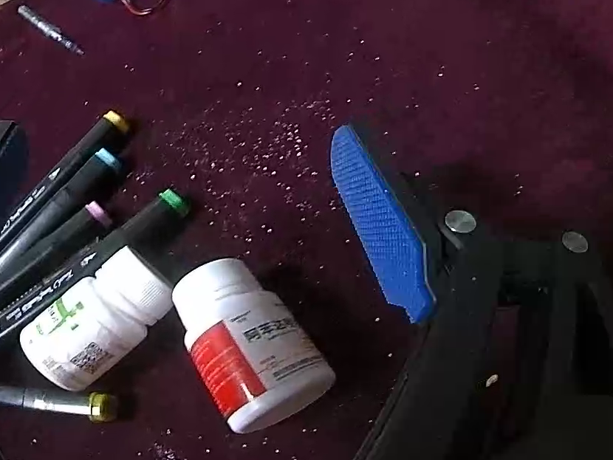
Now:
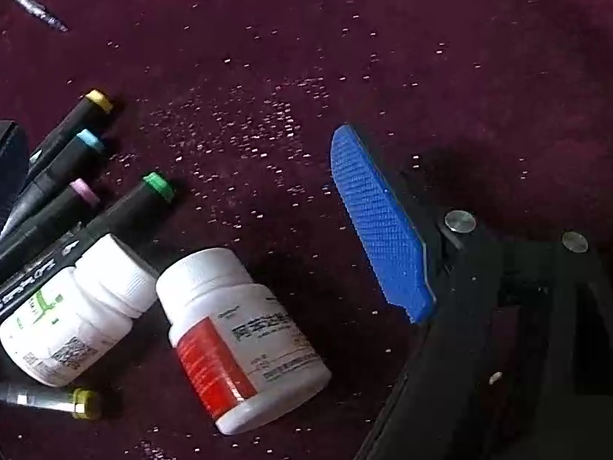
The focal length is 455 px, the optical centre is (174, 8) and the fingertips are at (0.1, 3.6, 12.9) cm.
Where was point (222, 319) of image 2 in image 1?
[234, 323]
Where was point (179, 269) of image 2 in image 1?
[194, 278]
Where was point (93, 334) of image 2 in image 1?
[111, 340]
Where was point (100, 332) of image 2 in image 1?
[117, 338]
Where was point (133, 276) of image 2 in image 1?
[149, 286]
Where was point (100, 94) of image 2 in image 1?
[116, 115]
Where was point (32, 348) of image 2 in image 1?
[51, 353]
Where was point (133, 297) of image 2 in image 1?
[149, 305]
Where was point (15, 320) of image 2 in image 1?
[35, 327]
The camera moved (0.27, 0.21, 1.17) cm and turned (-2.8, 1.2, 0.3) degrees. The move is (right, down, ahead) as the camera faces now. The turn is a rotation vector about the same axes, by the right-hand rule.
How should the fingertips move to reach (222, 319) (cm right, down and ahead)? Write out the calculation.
Match in image 1: (234, 323)
Lens distortion: too large to triangulate
Depth by eye ≈ 10.3 cm
Right of the camera ≈ 1.3 cm
Down from the camera ≈ 8.5 cm
From the fingertips = (right, down, depth) − fingertips = (1.3, 8.5, 10.3) − (0.1, 3.6, 12.9) = (1.2, 4.9, -2.6) cm
If I closed now, would that point be between the fingertips? no
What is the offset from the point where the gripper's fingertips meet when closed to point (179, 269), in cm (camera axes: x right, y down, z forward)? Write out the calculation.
Match in image 1: (194, 278)
Lens distortion: too large to triangulate
Depth by eye ≈ 12.5 cm
Right of the camera ≈ 0.2 cm
Down from the camera ≈ 8.1 cm
From the fingertips = (right, down, depth) − fingertips = (0.2, 8.1, 12.5) − (0.1, 3.6, 12.9) = (0.1, 4.5, -0.4) cm
If I closed now, would that point be between the fingertips? no
